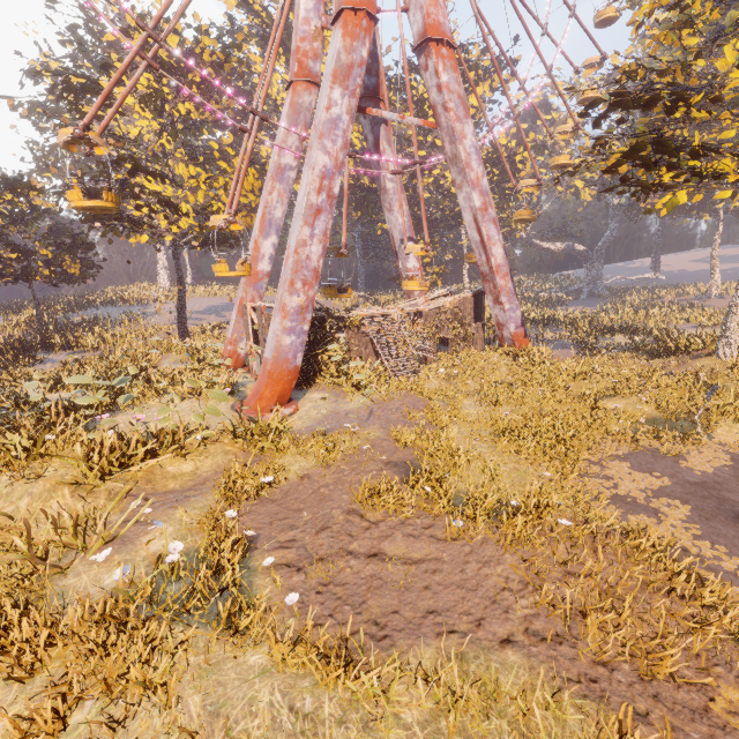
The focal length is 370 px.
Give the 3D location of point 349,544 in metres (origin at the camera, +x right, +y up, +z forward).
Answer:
(-0.38, -3.26, 6.89)

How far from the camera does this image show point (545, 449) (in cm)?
1066

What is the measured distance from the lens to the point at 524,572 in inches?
242

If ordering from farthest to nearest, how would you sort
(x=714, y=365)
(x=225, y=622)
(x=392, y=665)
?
(x=714, y=365) > (x=225, y=622) > (x=392, y=665)

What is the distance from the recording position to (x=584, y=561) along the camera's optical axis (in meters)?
6.25

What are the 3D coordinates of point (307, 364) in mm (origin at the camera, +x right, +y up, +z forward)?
(-2988, 251, 17875)

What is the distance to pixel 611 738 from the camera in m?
3.46

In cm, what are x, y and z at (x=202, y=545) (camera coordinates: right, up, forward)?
(-295, -311, 653)

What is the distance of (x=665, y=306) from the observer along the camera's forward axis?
124 ft

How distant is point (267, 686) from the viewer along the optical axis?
4.19 m

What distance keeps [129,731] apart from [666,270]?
326 feet

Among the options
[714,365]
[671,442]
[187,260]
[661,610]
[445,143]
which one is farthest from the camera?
[187,260]

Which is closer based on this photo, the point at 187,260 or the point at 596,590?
the point at 596,590

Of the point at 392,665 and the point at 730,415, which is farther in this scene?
the point at 730,415

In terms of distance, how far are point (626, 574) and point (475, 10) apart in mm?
27313

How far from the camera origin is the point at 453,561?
651 cm

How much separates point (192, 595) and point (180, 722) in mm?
1664

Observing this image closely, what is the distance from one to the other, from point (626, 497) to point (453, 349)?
1447 cm

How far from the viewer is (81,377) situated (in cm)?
899

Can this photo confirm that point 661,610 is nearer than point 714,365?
Yes

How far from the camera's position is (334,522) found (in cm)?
751

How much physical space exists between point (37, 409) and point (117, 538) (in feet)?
38.6

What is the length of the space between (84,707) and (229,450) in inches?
279
